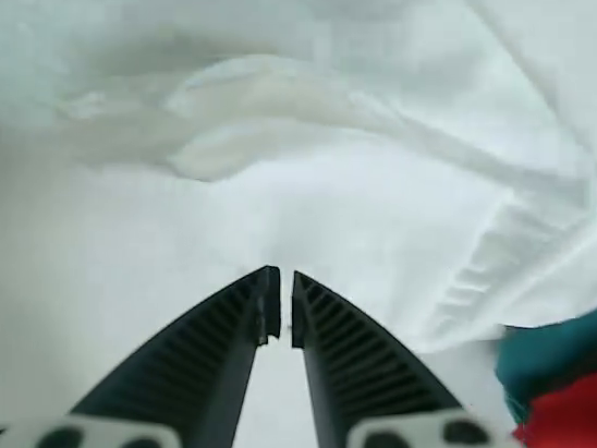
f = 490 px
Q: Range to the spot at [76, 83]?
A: Its depth is about 6.6 in.
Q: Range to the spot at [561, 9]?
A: Its depth is about 5.8 in.
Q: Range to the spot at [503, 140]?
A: Its depth is about 6.5 in.
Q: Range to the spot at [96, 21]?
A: Its depth is about 6.2 in.
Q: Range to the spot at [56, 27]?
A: Its depth is about 6.2 in.
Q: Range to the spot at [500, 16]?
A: Its depth is about 5.9 in.
